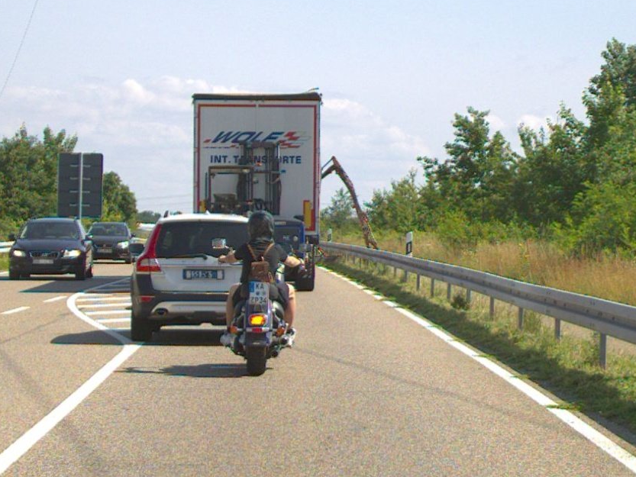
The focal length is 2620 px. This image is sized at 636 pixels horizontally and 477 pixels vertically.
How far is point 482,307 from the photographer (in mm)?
40633

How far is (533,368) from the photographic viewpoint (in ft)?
86.7

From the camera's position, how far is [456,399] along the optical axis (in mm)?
21824

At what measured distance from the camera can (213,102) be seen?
52.6 m

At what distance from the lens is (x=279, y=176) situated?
52.6m

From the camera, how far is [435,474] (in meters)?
15.5

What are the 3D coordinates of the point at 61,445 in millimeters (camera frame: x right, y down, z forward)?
(-1674, 1342, 17058)

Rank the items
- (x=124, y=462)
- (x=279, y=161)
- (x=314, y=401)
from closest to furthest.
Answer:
(x=124, y=462) → (x=314, y=401) → (x=279, y=161)

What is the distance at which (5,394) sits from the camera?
21.8 m

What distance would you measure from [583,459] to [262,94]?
120ft

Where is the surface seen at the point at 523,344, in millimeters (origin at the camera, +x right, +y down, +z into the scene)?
(2373, 1218, 30292)

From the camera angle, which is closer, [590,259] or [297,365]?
[297,365]

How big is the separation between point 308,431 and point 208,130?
34.3m

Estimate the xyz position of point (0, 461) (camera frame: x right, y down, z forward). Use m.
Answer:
(-1.94, 1.35, 15.94)

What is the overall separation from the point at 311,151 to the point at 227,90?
2.09 meters

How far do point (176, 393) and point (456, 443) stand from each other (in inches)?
199

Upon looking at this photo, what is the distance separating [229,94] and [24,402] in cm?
3209

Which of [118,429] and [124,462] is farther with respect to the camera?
[118,429]

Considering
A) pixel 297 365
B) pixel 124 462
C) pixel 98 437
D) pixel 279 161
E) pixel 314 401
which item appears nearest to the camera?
pixel 124 462

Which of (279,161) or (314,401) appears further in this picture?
(279,161)

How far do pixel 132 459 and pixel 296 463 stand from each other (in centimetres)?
103

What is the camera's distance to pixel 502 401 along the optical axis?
847 inches

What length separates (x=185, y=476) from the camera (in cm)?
1517
